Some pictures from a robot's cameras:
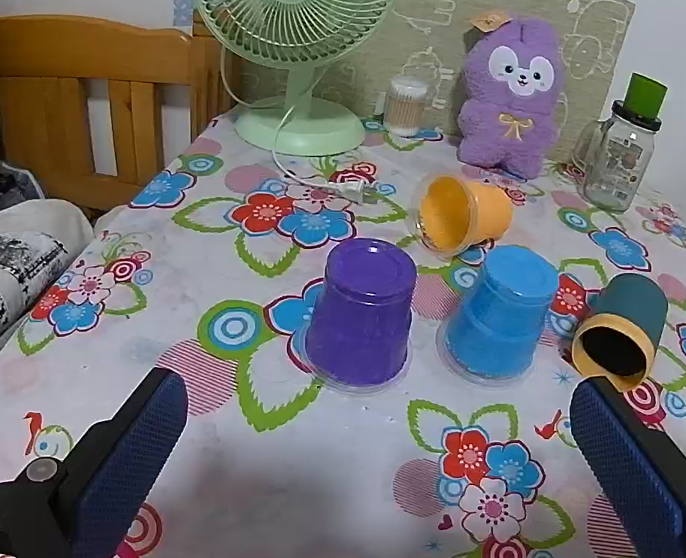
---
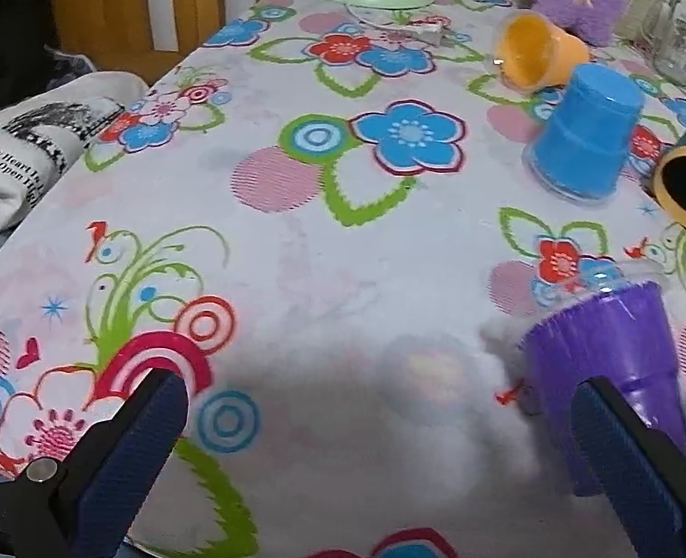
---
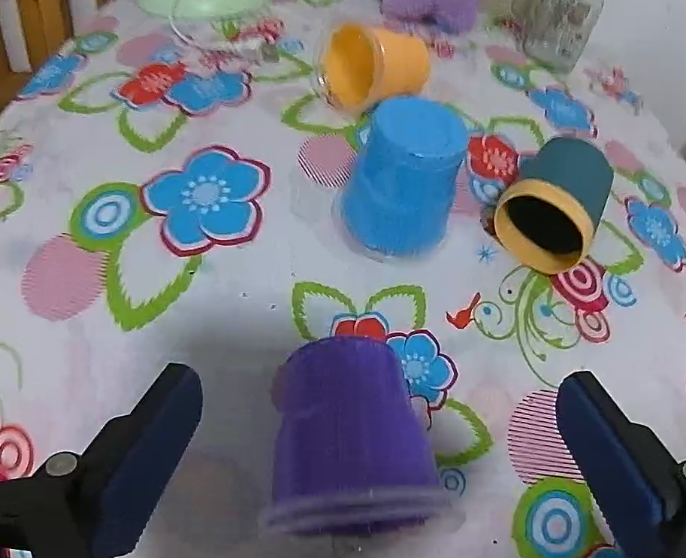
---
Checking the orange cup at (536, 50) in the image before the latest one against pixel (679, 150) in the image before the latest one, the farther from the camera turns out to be the orange cup at (536, 50) in the image before the latest one.
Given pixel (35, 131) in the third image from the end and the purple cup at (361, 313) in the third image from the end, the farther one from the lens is pixel (35, 131) in the third image from the end.
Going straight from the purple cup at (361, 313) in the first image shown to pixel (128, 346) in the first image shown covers 17 centimeters.
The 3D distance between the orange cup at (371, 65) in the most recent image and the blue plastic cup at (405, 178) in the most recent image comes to 16 centimeters.
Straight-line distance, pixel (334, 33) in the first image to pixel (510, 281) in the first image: 33 centimeters.
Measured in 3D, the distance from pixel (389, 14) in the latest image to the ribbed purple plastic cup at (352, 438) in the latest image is 50 centimeters.
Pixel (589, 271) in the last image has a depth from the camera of 30 centimeters.
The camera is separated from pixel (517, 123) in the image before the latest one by 34 centimeters.
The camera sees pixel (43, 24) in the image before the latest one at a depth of 67 centimeters.
